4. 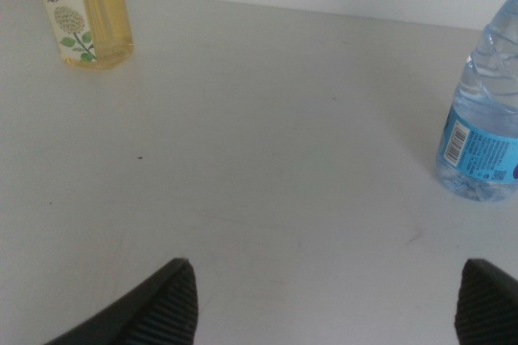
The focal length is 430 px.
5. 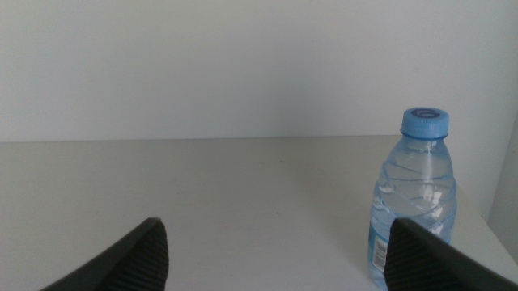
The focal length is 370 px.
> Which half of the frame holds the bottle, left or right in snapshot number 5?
right
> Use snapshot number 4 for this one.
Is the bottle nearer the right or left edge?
right
